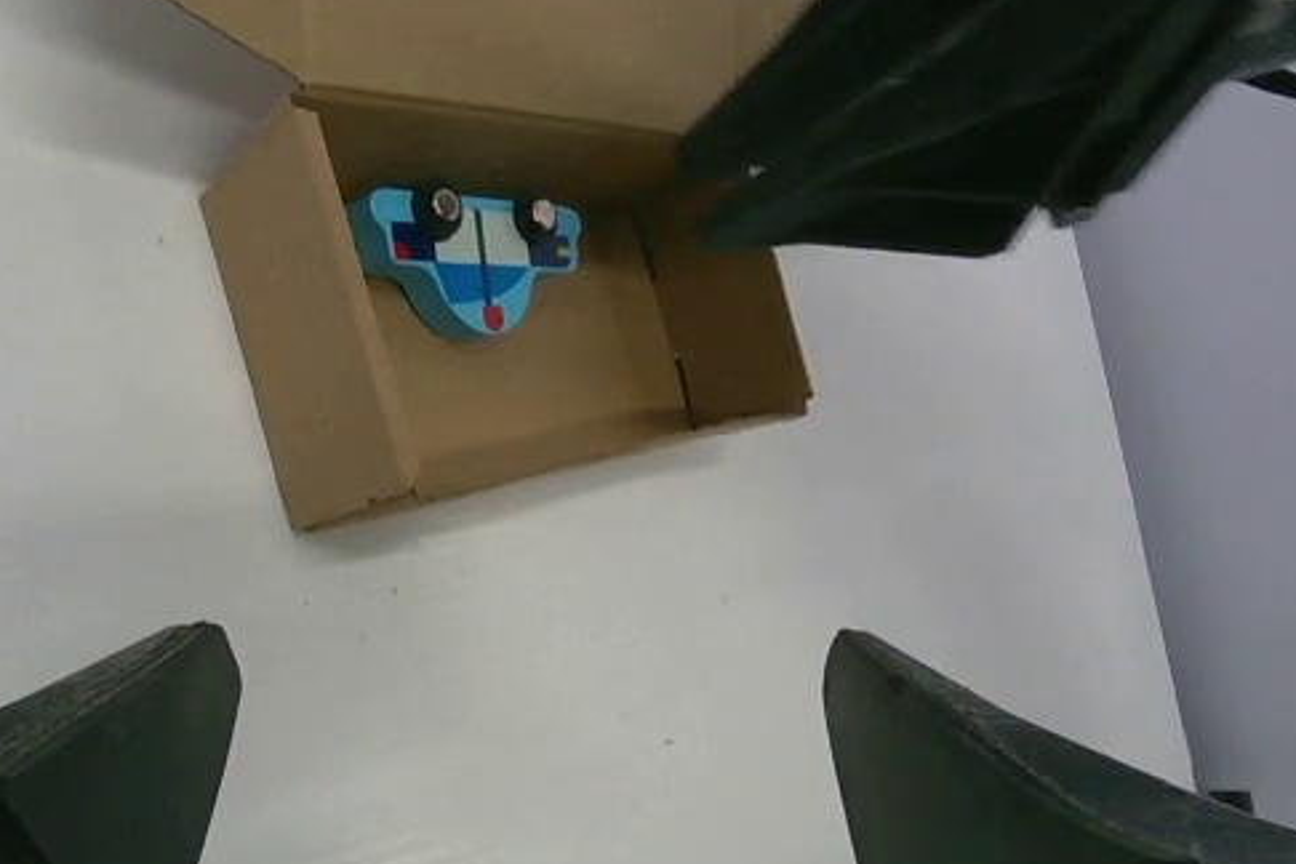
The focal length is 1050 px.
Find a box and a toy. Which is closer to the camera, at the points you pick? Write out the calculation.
Box: at (502, 38), depth ≈ 27.2 cm
Toy: at (468, 254), depth ≈ 30.2 cm
Depths: 27.2 < 30.2
Closer: box
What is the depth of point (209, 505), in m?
0.26
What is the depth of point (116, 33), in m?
0.26
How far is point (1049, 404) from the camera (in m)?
0.65
